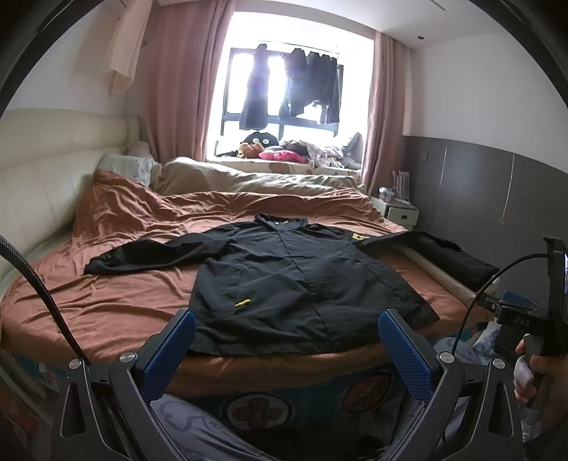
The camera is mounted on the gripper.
Depth to pixel [345, 95], please.
[A] 3676 mm [B] 2037 mm
[B] 2037 mm
Does pixel [381, 277] appear deeper in the image than pixel [175, 182]?
[A] Yes [B] No
[B] No
What's the as-the-crow-flies distance from pixel [345, 95] to pixel [421, 176]?
[A] 1288 mm [B] 653 mm
[A] 1288 mm
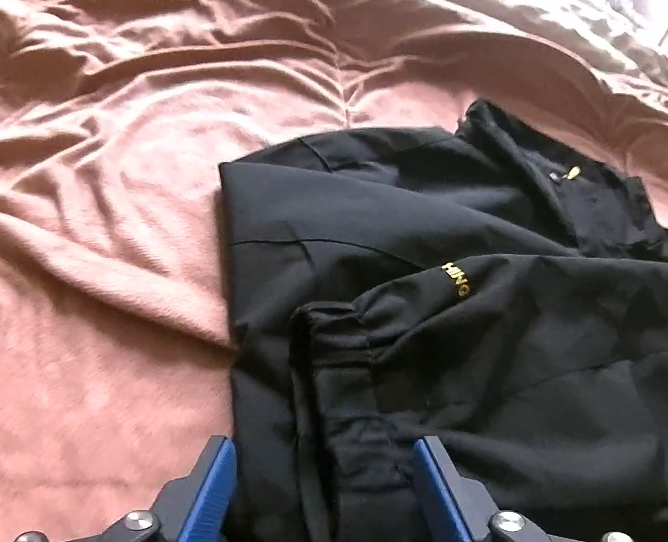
Depth to pixel [615, 146], please.
[A] 849 mm [B] 454 mm [C] 1590 mm
[B] 454 mm
Does pixel [296, 511] appear deeper in the image than pixel [25, 329]?
[A] No [B] Yes
[A] No
What's the as-the-crow-flies distance from pixel [296, 511] to pixel [430, 143]?
[A] 482 mm [B] 85 mm [C] 271 mm [D] 152 mm
[C] 271 mm
